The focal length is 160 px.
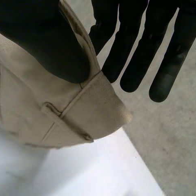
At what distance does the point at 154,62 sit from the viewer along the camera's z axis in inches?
25.60

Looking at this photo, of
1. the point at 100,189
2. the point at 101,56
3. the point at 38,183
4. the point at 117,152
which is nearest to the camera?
the point at 38,183

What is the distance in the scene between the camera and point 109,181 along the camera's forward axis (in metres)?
0.46

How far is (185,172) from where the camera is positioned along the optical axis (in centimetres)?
61.4

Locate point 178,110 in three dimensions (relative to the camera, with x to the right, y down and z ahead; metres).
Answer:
(0.320, 0.049, 0.614)

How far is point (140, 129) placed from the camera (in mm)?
700

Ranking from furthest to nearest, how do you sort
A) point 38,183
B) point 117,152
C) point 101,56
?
1. point 101,56
2. point 117,152
3. point 38,183

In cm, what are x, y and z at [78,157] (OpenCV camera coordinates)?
(-5.1, 15.9, 43.3)

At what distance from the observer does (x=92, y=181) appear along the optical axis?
0.42 meters

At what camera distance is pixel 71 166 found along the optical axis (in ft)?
1.31

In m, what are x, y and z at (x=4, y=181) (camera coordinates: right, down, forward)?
(-0.162, 0.145, 0.288)

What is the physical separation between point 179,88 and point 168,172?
34.9cm

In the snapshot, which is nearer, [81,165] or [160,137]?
[81,165]

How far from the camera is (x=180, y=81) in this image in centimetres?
60.3

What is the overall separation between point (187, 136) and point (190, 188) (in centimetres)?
20.7

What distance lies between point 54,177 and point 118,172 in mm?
244

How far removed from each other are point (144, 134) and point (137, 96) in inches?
6.64

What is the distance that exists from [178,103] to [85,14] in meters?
0.58

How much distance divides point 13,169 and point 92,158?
0.22 m

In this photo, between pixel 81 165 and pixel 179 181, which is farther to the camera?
pixel 179 181

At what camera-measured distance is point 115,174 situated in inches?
19.59

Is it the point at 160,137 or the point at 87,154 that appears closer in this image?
the point at 87,154

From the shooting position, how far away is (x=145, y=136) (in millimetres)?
690
